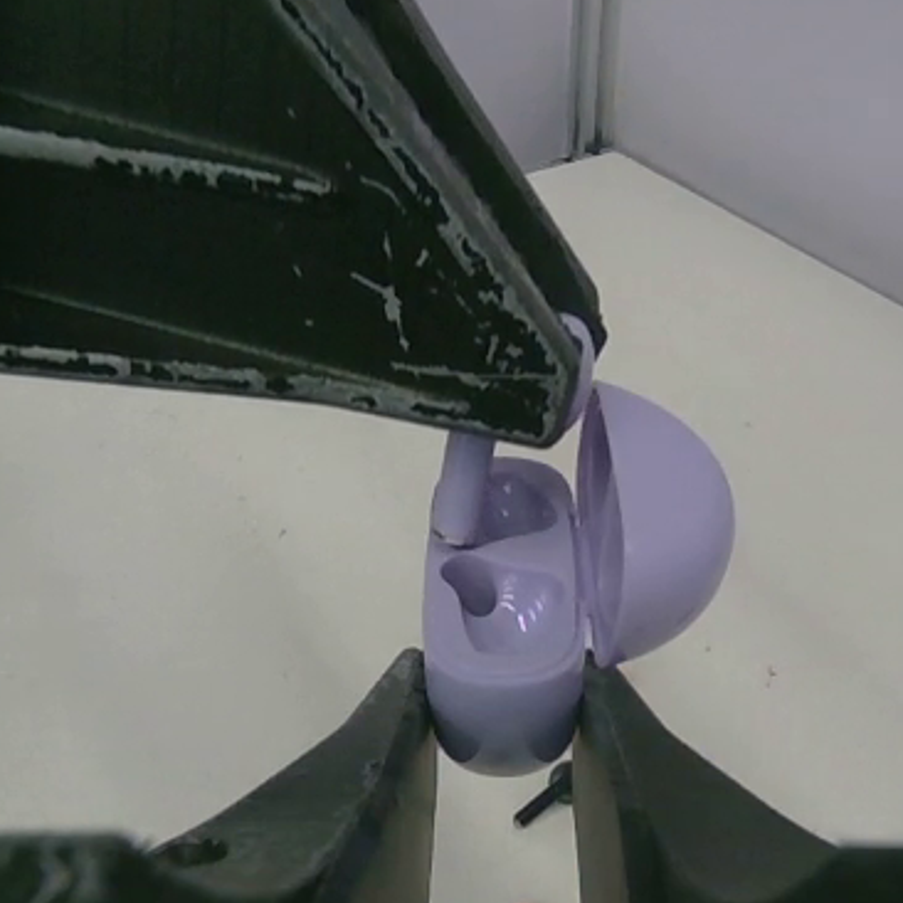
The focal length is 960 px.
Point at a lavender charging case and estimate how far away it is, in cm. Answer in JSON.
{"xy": [615, 571], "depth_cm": 11.1}
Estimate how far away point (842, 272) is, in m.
0.694
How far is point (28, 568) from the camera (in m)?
0.446
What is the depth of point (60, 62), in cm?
9.4
